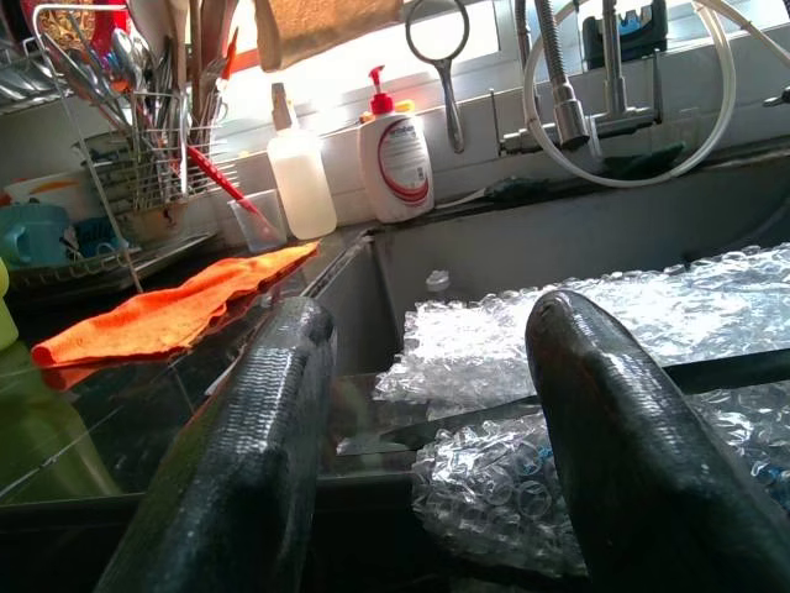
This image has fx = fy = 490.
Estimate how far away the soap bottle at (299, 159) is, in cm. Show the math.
True span ~ 6.7 cm
Opposite edges: (271, 165), (320, 155)
Span in pixels = sqrt((320 - 271)**2 + (165 - 155)**2) = 50 px
Depth = focal length * true span / span in pixels = 490 * 6.7 / 50 = 65.7 cm
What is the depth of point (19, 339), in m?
0.50
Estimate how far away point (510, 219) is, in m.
0.61
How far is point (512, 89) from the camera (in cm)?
62.2
